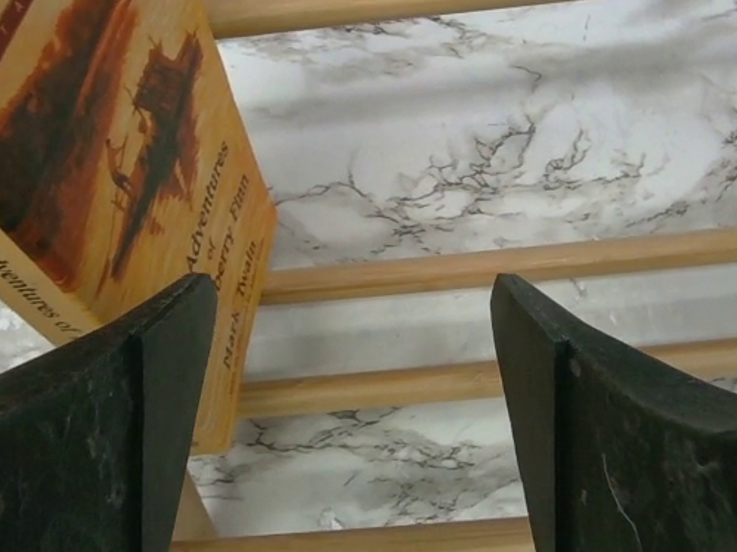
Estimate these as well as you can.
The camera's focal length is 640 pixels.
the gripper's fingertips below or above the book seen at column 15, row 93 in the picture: below
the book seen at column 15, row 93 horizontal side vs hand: left
